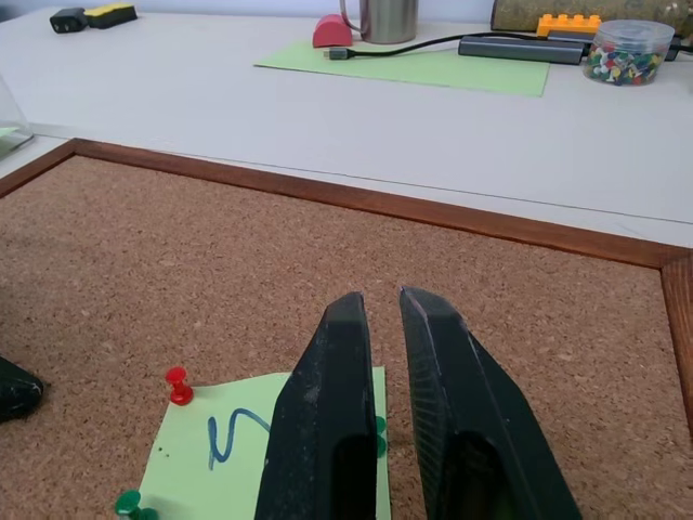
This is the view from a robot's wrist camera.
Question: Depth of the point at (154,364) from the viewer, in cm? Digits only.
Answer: 16.4

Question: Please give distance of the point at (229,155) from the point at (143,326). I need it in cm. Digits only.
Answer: 16.7

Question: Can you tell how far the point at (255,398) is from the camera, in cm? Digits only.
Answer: 15.0

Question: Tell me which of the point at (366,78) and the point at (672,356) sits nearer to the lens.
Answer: point at (672,356)

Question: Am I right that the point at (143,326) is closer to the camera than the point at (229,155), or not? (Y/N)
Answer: Y

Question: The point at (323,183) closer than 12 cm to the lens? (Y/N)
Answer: N

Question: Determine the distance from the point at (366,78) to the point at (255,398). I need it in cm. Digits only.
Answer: 35.8

